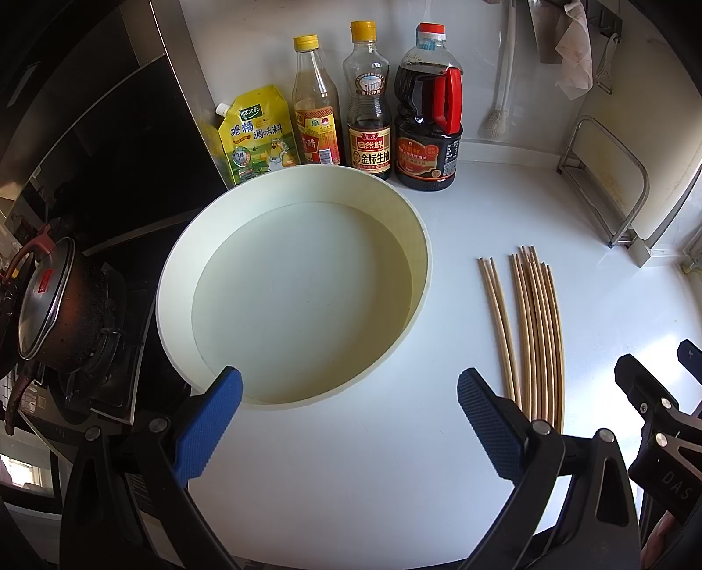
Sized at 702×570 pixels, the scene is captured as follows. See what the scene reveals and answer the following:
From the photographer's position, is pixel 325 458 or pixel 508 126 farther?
pixel 508 126

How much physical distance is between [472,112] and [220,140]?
17.07 inches

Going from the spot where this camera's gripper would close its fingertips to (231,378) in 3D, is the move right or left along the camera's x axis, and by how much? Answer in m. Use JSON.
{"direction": "left", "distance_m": 0.048}

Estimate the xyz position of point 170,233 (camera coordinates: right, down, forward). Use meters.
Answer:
(-0.333, -0.112, 0.411)

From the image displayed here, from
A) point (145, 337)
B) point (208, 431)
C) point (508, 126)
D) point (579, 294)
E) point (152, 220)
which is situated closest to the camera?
point (208, 431)

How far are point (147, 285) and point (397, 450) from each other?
432 millimetres

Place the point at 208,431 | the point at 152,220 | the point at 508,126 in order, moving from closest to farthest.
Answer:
the point at 208,431 < the point at 508,126 < the point at 152,220

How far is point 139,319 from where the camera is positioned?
0.319m

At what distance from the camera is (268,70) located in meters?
0.288

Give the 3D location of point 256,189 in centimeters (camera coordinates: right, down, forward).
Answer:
(-12.5, -13.9, 32.4)

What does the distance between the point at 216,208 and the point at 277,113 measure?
187 mm

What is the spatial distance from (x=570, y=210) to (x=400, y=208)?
365mm

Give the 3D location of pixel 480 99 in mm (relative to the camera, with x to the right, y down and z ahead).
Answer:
(220, -329, 327)

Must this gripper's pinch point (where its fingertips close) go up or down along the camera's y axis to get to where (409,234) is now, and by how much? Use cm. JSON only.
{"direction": "up", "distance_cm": 9.7}

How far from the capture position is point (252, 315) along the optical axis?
10.88 inches

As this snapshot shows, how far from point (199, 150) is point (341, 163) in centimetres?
22.7

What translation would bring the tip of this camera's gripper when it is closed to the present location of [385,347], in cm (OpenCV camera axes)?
(3.4, 1.5, 11.7)

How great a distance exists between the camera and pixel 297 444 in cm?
22.8

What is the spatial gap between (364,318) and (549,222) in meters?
0.349

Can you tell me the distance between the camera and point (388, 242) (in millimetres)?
308

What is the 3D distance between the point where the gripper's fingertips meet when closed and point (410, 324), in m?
0.080

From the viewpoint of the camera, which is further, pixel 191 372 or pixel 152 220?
pixel 152 220

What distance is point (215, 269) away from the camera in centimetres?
31.6

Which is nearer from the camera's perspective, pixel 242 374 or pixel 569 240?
pixel 242 374

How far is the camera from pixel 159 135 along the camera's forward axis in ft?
0.900

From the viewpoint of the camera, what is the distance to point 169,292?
0.253 m

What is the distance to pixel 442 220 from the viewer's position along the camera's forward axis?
353 mm
